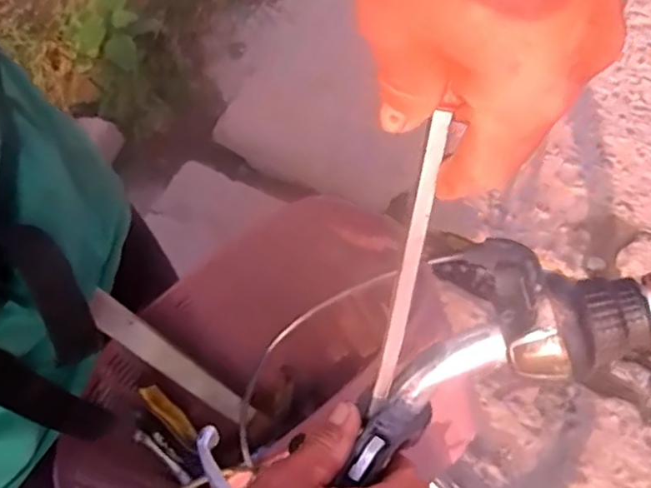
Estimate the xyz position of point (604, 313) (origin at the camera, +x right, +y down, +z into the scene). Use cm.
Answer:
(13.0, 3.2, 31.4)

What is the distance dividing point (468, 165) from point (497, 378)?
1.312m

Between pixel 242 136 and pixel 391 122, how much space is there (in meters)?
1.687

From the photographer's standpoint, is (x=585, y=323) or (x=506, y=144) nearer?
(x=506, y=144)

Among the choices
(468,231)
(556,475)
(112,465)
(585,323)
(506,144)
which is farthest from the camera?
(468,231)

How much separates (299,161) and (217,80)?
0.363 meters

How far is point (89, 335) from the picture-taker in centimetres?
45.7

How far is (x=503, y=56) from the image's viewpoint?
186 mm

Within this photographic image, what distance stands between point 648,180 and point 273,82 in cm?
107.7

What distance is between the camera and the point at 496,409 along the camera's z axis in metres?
1.426

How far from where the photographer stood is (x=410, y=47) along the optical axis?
201 mm

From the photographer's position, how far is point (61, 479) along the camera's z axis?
0.579 metres

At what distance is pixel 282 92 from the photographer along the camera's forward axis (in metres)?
1.938

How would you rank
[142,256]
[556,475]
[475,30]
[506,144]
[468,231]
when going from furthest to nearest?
[468,231] > [556,475] > [142,256] > [506,144] > [475,30]

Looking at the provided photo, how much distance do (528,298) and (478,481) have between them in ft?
3.685

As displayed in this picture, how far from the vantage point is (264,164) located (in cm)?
187.6

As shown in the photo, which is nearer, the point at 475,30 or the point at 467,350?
the point at 475,30

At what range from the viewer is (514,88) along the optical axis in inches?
7.56

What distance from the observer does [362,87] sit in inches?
76.74

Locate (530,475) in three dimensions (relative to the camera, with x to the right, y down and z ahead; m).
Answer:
(0.415, 0.468, 1.363)

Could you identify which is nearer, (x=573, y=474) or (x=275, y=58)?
(x=573, y=474)

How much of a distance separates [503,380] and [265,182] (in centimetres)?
83.4

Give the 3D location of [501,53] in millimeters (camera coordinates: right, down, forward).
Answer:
(48, -52, 185)
